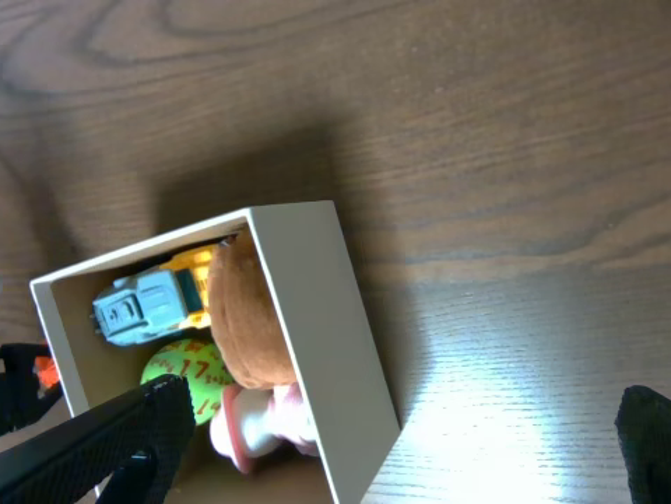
fingertips to the pink toy located at (263, 417)	26.9 cm.
